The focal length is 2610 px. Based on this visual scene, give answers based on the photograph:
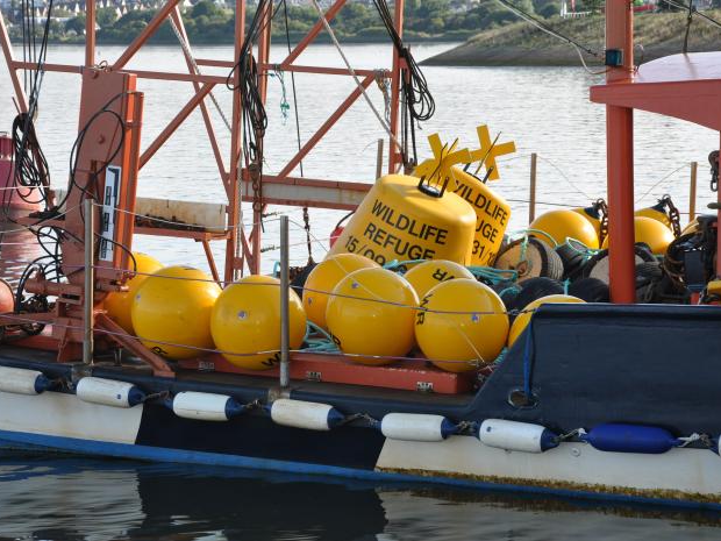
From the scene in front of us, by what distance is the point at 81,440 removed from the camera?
54.4 feet

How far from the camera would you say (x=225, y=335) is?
15413 mm

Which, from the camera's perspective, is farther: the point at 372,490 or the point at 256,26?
the point at 256,26

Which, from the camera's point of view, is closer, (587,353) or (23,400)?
(587,353)

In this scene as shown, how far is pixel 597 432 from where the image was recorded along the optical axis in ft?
45.0

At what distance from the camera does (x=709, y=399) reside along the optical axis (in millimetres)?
13359

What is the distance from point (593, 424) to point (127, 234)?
12.8 feet

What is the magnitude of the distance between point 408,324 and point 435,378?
1.31 ft

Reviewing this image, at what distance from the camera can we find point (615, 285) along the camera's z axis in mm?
15296

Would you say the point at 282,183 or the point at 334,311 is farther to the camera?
the point at 282,183

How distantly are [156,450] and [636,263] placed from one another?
130 inches

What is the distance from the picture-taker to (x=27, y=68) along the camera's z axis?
2325cm

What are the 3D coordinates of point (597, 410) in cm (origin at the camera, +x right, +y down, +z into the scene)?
(126, 74, 1385)

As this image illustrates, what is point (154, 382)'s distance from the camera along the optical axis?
15776 mm

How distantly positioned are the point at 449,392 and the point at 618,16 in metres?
2.36

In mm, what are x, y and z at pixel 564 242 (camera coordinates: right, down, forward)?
(1516, -207, 19360)

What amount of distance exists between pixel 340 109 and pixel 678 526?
36.1 ft

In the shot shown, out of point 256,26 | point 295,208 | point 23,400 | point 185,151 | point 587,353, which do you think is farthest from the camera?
point 185,151

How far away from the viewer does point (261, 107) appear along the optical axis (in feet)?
67.9

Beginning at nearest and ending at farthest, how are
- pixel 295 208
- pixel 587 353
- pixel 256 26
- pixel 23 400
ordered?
pixel 587 353, pixel 23 400, pixel 256 26, pixel 295 208

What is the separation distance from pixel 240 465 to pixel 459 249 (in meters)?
2.40

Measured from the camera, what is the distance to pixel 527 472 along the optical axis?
1444cm

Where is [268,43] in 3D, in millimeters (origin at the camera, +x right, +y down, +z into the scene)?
(-875, -2147, 24673)
